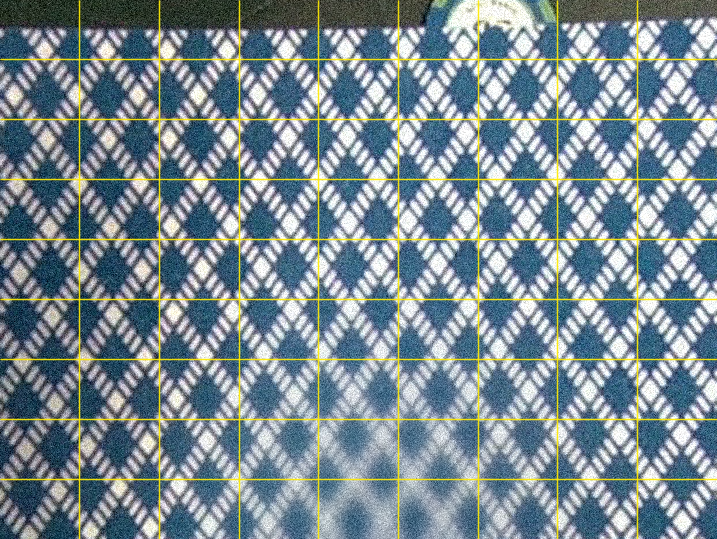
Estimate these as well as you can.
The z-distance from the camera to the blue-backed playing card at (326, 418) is 6.5 cm.
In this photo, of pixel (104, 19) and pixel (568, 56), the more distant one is pixel (104, 19).
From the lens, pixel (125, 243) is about 6.3 cm away.
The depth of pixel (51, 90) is 6.3 cm.
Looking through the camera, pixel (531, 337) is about 6.6 cm away.
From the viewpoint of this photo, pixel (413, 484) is 6.5 cm away.
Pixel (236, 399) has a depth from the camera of 6.4 cm.
